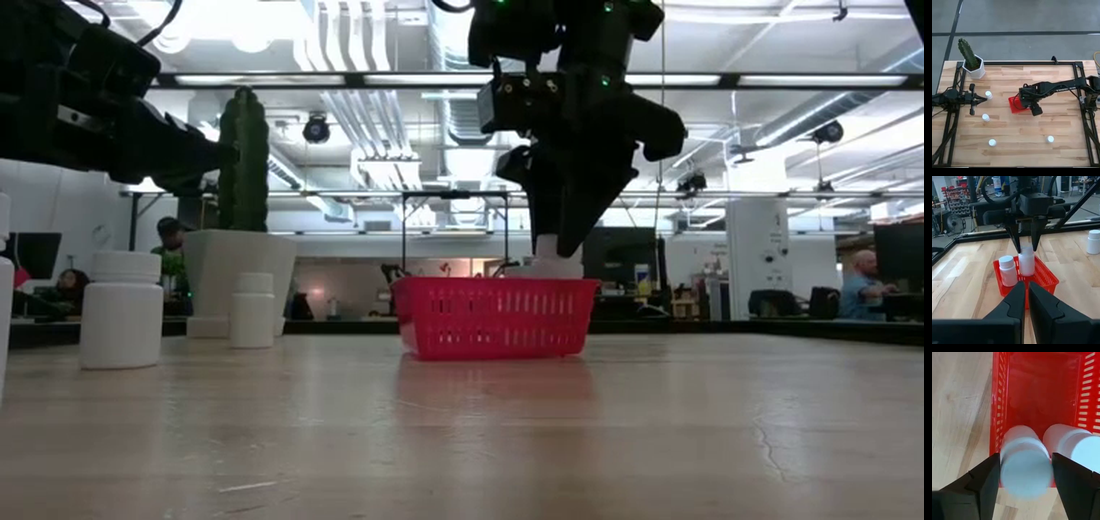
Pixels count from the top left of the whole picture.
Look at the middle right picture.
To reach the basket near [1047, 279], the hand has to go right.
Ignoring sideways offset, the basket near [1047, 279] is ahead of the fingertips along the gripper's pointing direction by 20 centimetres.
